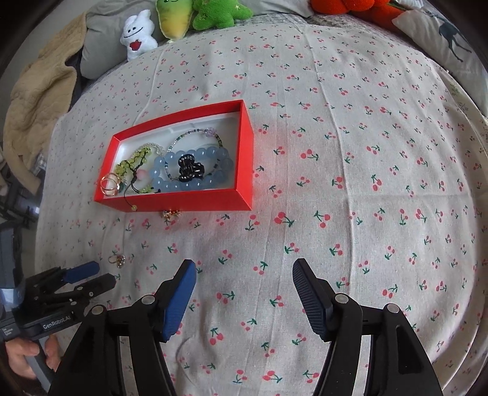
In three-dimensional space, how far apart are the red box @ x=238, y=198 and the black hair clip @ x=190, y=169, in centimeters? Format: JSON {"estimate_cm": 4.9}
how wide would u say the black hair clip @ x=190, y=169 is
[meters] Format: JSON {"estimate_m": 0.022}
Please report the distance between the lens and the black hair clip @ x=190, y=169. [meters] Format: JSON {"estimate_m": 0.153}
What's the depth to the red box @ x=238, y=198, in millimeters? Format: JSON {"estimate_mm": 147}
